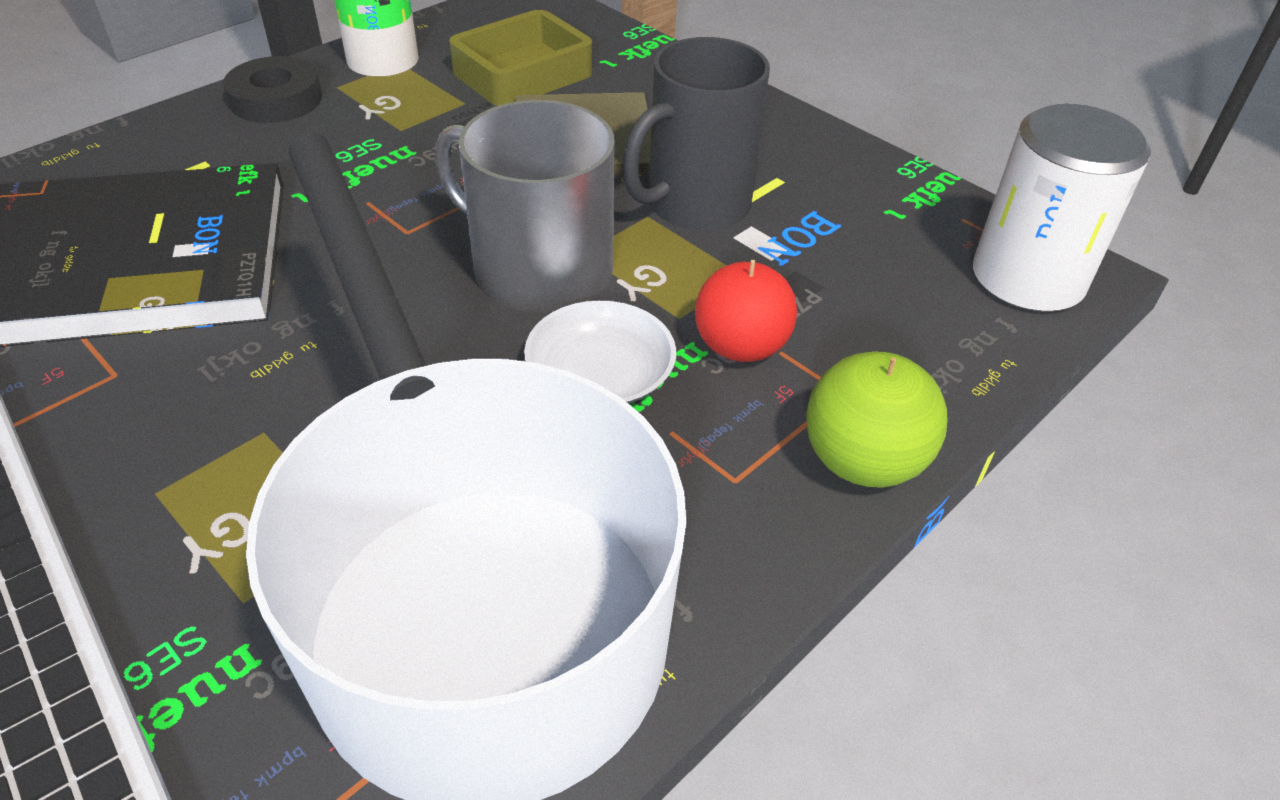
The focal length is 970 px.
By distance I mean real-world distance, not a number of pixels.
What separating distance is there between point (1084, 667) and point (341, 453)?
39.75 inches

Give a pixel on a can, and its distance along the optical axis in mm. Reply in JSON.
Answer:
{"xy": [1058, 205], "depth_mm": 565}

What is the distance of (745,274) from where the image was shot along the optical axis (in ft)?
1.817

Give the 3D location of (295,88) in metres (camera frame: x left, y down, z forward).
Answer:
(0.268, -0.242, 0.754)

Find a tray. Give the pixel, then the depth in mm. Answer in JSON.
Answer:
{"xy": [519, 47], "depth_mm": 843}

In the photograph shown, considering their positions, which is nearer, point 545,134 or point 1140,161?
point 1140,161

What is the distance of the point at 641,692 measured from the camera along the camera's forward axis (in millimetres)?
397

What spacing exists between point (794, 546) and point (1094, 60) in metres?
2.139

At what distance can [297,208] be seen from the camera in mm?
678

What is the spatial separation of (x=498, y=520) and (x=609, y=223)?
208mm

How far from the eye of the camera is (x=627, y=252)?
654mm

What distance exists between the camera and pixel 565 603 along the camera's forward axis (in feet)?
1.508

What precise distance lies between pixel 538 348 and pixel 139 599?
0.242 metres

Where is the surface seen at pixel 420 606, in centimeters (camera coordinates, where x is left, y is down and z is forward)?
(10.3, 9.7, 45.6)

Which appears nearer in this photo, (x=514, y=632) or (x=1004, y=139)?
(x=514, y=632)

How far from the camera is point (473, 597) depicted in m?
0.460

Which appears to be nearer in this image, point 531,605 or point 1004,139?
point 531,605

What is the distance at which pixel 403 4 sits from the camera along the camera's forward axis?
78.4 cm

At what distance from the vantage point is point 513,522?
0.491m
